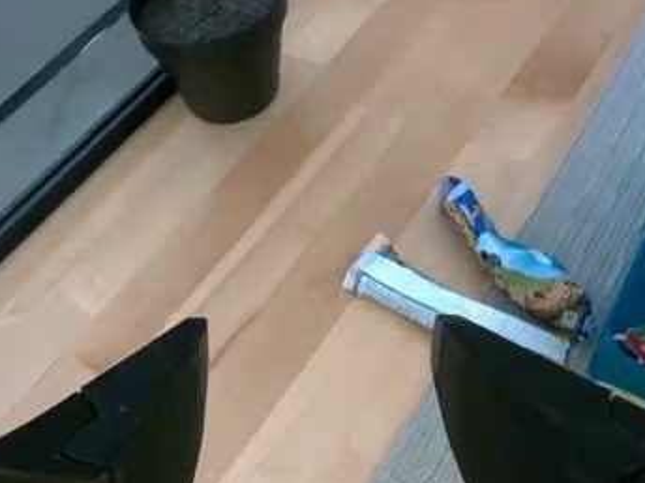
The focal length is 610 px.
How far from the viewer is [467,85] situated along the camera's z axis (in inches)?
20.75

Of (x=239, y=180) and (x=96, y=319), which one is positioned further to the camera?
(x=239, y=180)

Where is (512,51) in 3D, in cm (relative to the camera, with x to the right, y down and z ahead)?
(16.2, -16.5, 54.7)

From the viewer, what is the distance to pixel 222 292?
0.43 m

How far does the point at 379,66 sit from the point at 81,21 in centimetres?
229.8

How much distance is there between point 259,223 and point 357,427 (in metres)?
0.17

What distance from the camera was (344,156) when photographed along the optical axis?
0.49m

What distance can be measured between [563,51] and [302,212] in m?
0.27

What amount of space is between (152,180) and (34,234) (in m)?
0.10

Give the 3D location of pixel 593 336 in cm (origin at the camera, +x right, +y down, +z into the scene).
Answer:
(16.3, 5.8, 39.2)

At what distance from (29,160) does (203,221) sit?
1.85m

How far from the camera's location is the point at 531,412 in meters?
0.07

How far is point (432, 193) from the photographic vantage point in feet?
1.54

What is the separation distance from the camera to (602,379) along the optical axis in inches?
13.36

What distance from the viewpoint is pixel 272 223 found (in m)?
0.46

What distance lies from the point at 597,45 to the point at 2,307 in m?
0.53

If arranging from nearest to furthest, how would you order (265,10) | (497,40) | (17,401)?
1. (17,401)
2. (265,10)
3. (497,40)

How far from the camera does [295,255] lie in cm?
44.2

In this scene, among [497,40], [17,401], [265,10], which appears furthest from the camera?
[497,40]

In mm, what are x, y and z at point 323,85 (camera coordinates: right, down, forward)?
(-1, -138, 537)

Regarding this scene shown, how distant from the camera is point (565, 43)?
1.801 ft

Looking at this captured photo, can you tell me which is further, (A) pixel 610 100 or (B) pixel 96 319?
(A) pixel 610 100
